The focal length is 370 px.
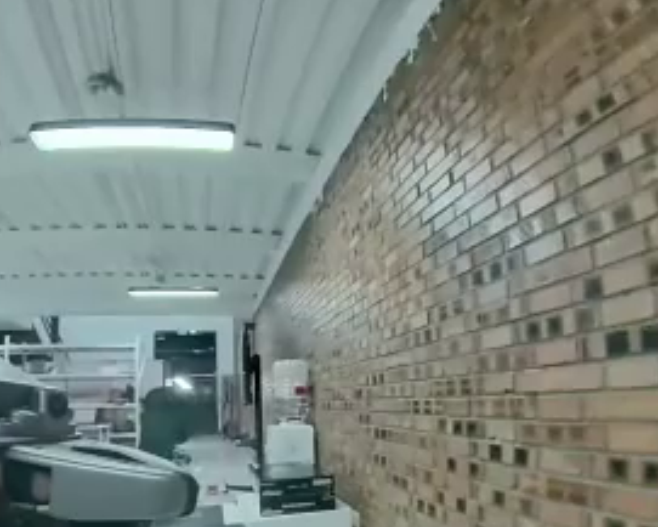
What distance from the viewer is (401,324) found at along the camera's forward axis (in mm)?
1403

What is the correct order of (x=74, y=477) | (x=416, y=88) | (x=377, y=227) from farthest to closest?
(x=377, y=227) → (x=416, y=88) → (x=74, y=477)

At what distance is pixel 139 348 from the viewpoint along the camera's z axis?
4.714 m

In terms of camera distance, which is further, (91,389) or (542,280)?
(91,389)

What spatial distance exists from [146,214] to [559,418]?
395.1 centimetres

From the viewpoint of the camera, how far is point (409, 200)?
1462 mm

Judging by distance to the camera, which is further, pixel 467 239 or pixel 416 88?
pixel 416 88

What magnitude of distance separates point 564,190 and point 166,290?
4.791 meters

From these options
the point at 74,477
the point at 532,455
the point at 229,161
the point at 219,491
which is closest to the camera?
the point at 74,477

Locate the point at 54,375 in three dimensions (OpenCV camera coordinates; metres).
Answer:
(-3.823, 1.303, 4.217)

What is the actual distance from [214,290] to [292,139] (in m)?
2.776

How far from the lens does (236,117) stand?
2640 millimetres

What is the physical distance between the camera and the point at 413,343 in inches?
51.23

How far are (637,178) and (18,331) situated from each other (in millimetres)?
6746

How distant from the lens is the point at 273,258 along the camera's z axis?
4.472 meters

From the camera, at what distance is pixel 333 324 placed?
7.097ft

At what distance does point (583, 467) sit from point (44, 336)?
6184 millimetres

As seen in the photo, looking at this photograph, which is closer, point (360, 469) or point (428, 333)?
point (428, 333)

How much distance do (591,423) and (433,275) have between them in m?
0.725

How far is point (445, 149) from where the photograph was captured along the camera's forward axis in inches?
49.61

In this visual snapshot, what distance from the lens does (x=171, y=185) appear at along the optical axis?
3.310 m

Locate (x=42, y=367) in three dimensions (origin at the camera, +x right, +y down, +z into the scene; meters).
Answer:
(-4.115, 1.222, 4.316)

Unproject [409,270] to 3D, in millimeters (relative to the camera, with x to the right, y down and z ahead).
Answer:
(304, 21, 1400)
